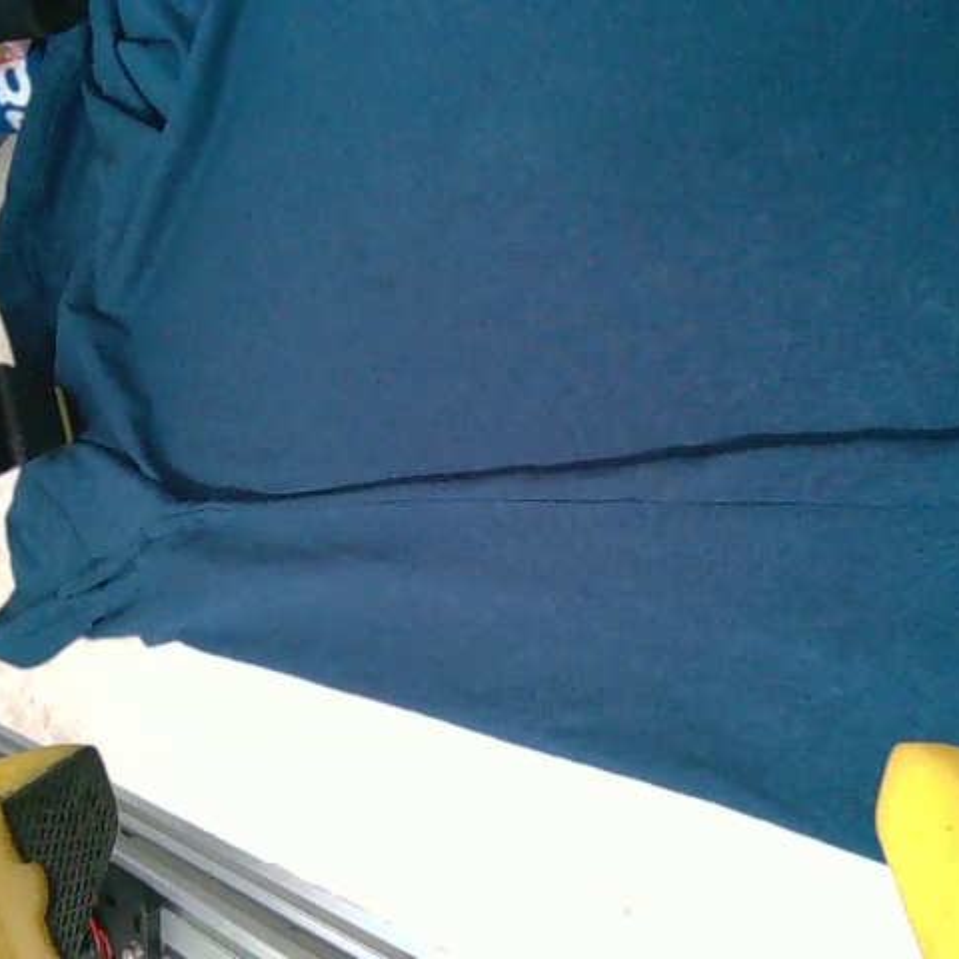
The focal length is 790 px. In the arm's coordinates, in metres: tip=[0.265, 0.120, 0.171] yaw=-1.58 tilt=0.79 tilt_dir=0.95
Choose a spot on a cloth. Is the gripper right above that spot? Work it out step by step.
Cloth: pixel (418, 298)
Going straight down, the gripper lands at: (856, 603)
Error right in the picture ≈ -0.161 m
Error up in the picture ≈ 0.103 m
Picture right, in the arm's axes = (cos(yaw), sin(yaw)) = (cos(-1.58), sin(-1.58)) = (-0.009, -1.000)
Picture up, in the arm's axes = (-sin(yaw), cos(yaw)) = (1.000, -0.009)
Move = error right × picture right + error up × picture up = -0.161 × (-0.009, -1.000) + 0.103 × (1.000, -0.009) = (0.104, 0.160) m
New position = tip + move = (0.265, 0.120) + (0.104, 0.160) = (0.369, 0.280) m
Length of the move = √(0.104² + 0.160²) = 0.191 m
Lined up (within 0.02 m)? 0.191 ≥ 0.02, so no
